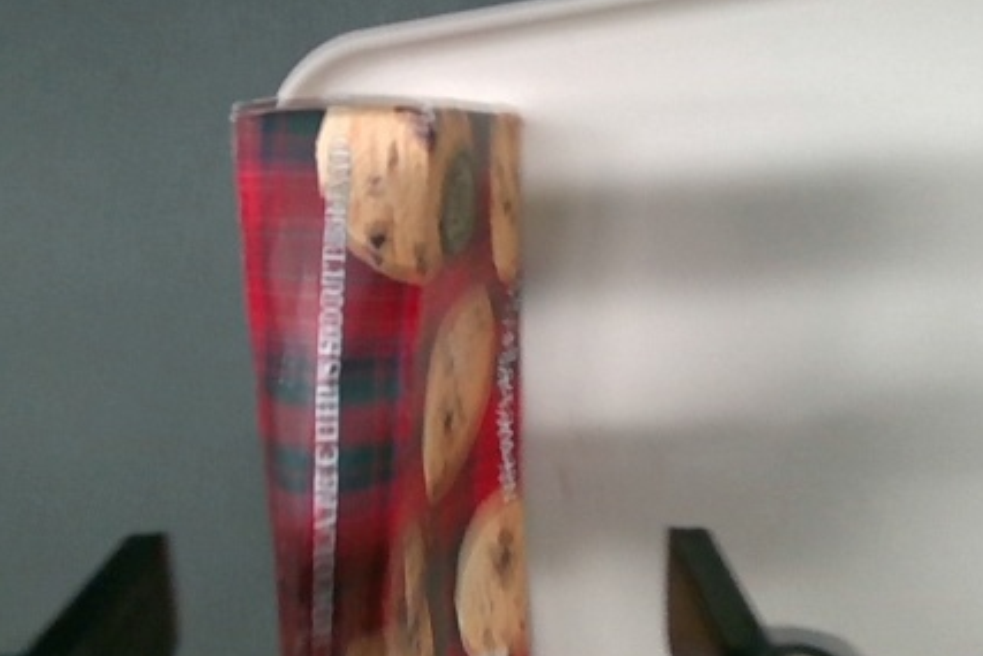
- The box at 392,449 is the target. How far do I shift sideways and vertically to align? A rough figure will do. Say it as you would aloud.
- Left three millimetres and up eighteen millimetres.
